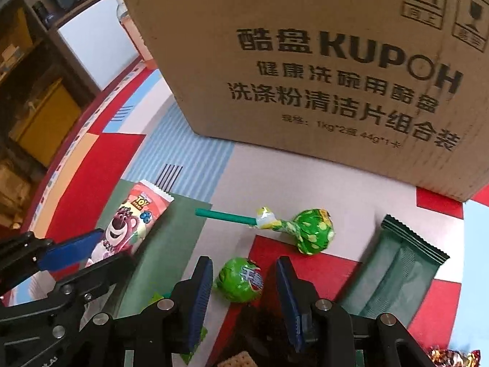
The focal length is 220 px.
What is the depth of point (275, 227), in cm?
10.8
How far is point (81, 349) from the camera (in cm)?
4.7
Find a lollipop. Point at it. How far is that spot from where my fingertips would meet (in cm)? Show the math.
Where the fingertips would meet: pixel (245, 264), depth ≈ 12.9 cm
Lollipop: pixel (240, 279), depth ≈ 10.6 cm
Forward = object depth - fingertip depth = 10.6 - 12.9 = -2.3 cm
Right of the fingertips ≈ -0.3 cm
Down from the fingertips ≈ 0.2 cm
Total distance = √(forward² + right² + down²) = √((-2.3)² + (-0.3)² + 0.2²) = 2.3 cm
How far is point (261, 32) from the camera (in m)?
0.077
